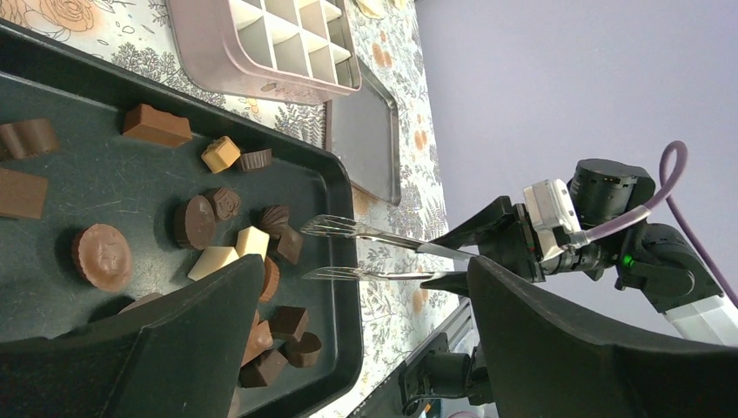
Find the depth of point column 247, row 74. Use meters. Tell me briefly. From the lens, point column 247, row 74 is about 0.272 meters away.
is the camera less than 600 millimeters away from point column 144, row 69 Yes
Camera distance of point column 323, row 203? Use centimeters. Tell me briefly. In this image, the depth of point column 323, row 203 is roughly 41.2 centimeters.
